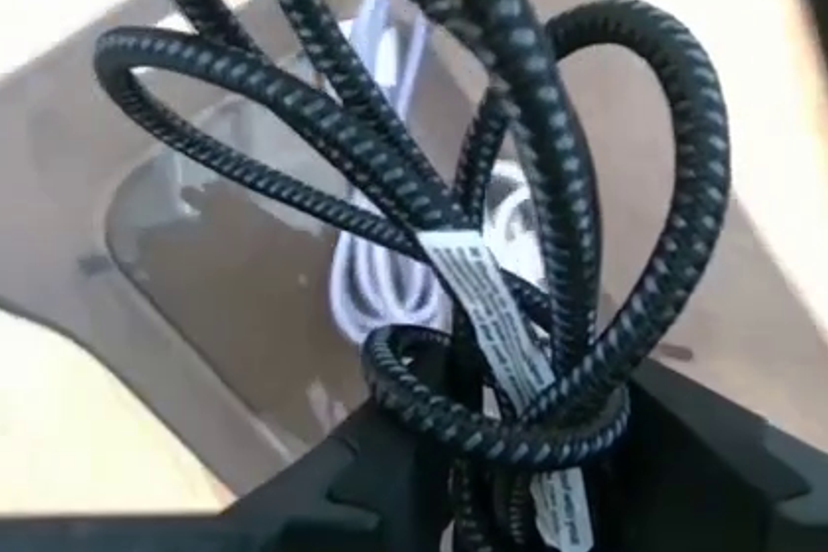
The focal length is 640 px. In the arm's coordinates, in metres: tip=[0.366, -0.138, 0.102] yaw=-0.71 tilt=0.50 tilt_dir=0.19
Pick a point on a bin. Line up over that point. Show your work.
Bin: at (16, 211)
Where the gripper would land: (398, 336)
Offset right in the picture ≈ -0.108 m
Offset up in the picture ≈ 0.037 m
Picture right, in the arm's axes = (cos(yaw), sin(yaw)) = (cos(-0.71), sin(-0.71)) = (0.758, -0.652)
Picture up, in the arm's axes = (-sin(yaw), cos(yaw)) = (0.652, 0.758)
Move = offset right × picture right + offset up × picture up = -0.108 × (0.758, -0.652) + 0.037 × (0.652, 0.758) = (-0.058, 0.098) m
Goal = tip + move = (0.366, -0.138) + (-0.058, 0.098) = (0.308, -0.040) m
Distance to move = √((-0.058)² + 0.098²) = 0.114 m
Lined up before the move (within 0.02 m)? 0.114 ≥ 0.02, so no
